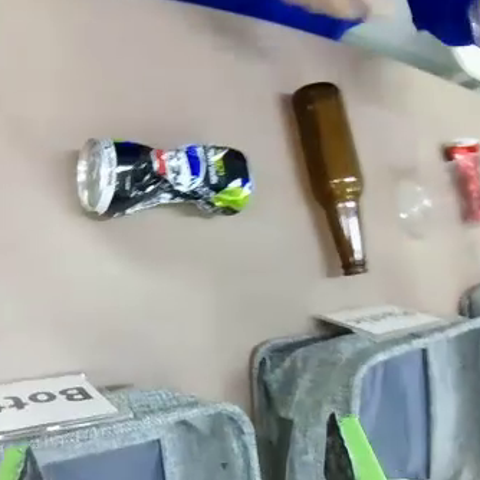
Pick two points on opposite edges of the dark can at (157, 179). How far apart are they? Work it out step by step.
Physical span ≈ 13.5 cm
Edge pixels: (76, 179), (250, 179)
Apparent span = 250 - 76 = 174 px
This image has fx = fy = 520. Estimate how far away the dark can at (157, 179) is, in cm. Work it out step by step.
Distance from the camera = focal length * physical span / apparent span = 520 * 13.5 / 174 = 40.3 cm
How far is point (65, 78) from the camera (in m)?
0.39
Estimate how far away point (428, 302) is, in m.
0.59
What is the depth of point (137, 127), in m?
0.42
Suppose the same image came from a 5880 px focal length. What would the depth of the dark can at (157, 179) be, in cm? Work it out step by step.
Distance from the camera = focal length * physical span / apparent span = 5880 * 13.5 / 174 = 456.2 cm
